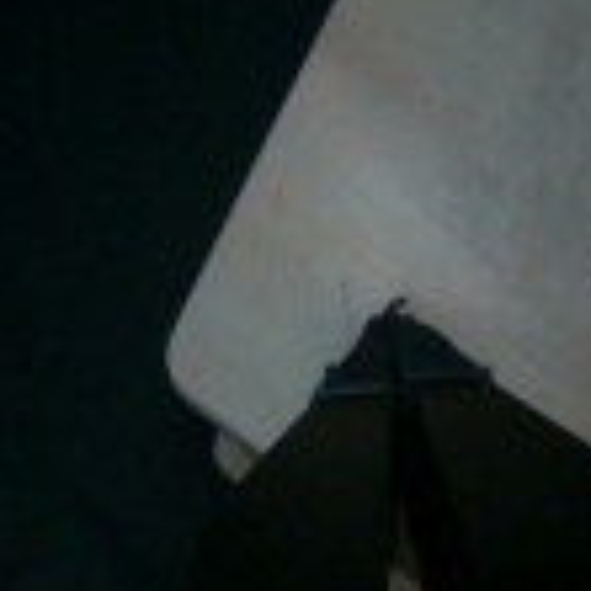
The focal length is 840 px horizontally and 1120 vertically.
Okay, pixel [497, 199] versus pixel [82, 258]: which one's closer to the camera?
pixel [497, 199]
Okay, pixel [588, 146] versus pixel [66, 236]: which one's closer to the camera?
pixel [588, 146]
Okay, pixel [236, 7] versus pixel [263, 226]: which one's closer to the camera?
pixel [263, 226]
Could you estimate how far pixel [300, 114] is from the camera? Round it.
approximately 6 inches
What is the Euclidean distance between pixel [236, 7] and pixel [263, 226]? Round it.
approximately 5 inches
